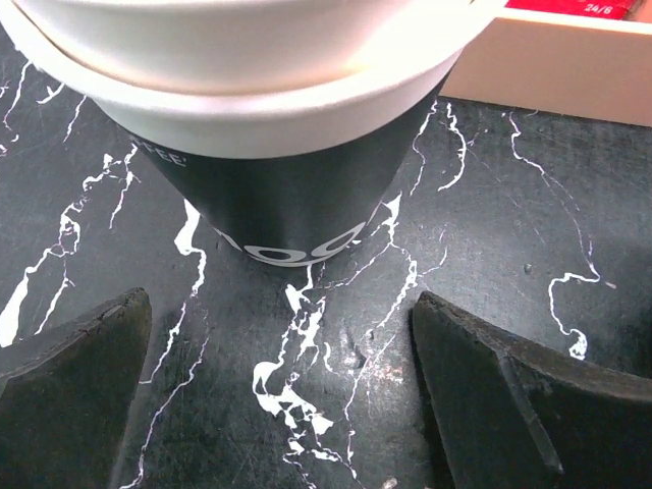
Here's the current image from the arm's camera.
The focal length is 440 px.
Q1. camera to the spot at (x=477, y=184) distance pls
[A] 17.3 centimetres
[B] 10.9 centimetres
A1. [A] 17.3 centimetres

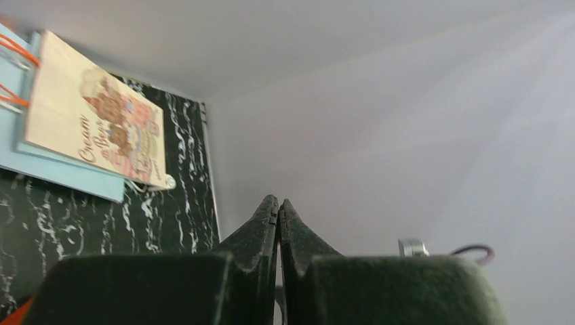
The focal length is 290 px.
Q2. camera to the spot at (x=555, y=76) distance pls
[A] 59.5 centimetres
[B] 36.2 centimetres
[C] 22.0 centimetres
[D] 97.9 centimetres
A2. [A] 59.5 centimetres

